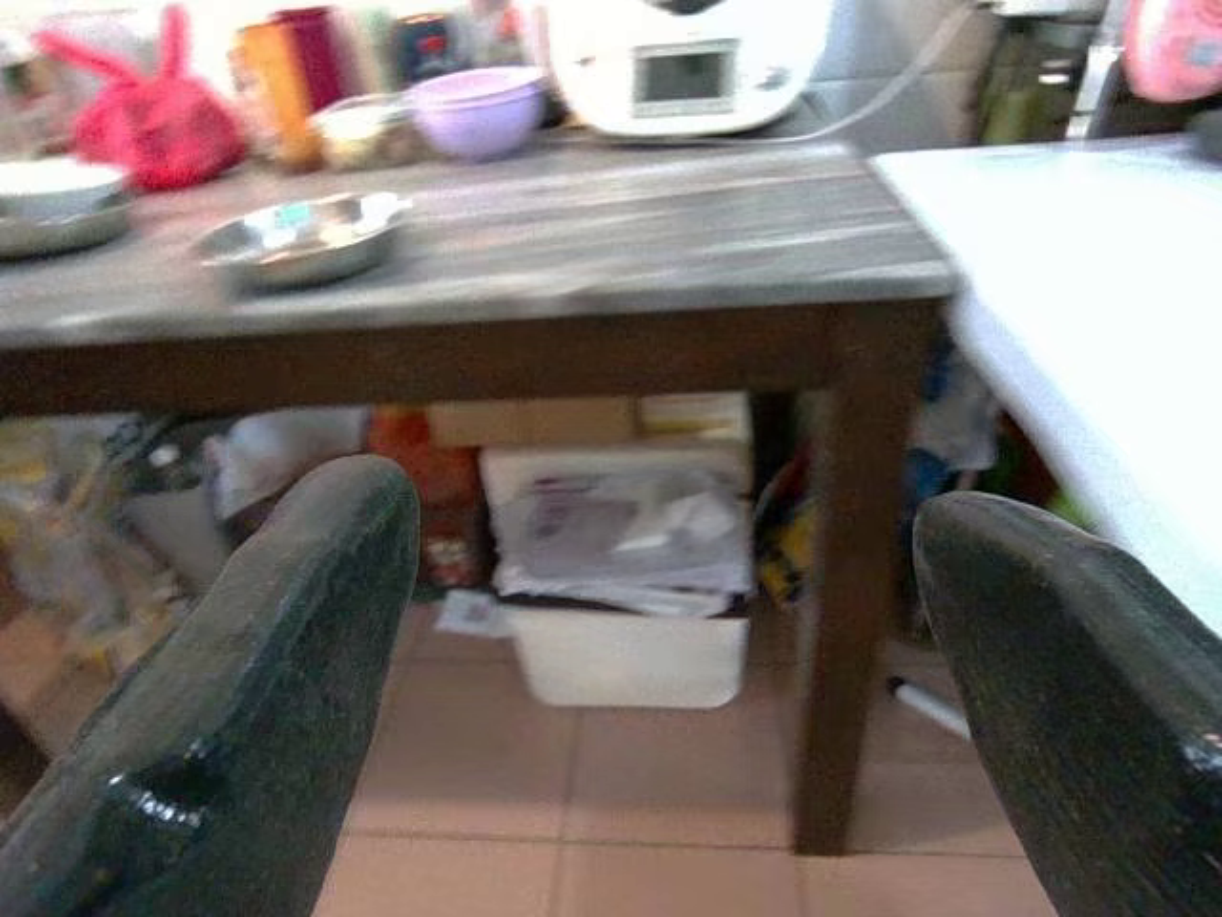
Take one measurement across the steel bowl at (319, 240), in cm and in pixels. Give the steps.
True size ≈ 14.1 cm
Opposite edges: (200, 258), (397, 230)
Size in pixels = sqrt((397 - 200)^2 + (258 - 230)^2) = 199 px
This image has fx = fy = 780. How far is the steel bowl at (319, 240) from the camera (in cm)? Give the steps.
Depth = focal length * true size / size in pixels = 780 * 14.1 / 199 = 55.3 cm
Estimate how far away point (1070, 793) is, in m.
0.072
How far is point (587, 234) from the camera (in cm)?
59.4
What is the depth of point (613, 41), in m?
0.825
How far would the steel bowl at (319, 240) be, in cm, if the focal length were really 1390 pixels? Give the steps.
Depth = focal length * true size / size in pixels = 1390 * 14.1 / 199 = 98.5 cm
